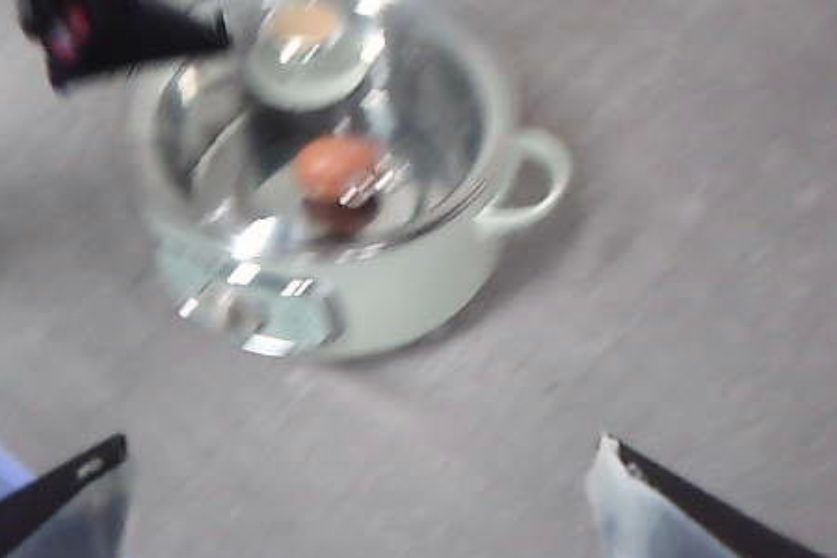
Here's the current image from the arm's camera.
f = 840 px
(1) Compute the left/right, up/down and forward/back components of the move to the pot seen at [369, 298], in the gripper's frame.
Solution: 0.4 cm right, 10.2 cm down, 32.8 cm forward
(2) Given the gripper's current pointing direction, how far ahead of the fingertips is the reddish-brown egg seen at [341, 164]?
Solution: About 41.9 cm
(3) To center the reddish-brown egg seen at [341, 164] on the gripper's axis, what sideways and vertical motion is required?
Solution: 1.4 cm left, 4.5 cm down
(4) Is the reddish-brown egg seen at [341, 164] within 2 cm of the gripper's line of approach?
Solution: Nope
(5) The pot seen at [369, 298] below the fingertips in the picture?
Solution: Nope
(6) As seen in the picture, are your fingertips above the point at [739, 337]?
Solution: Nope
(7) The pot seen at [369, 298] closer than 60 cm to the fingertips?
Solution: Yep
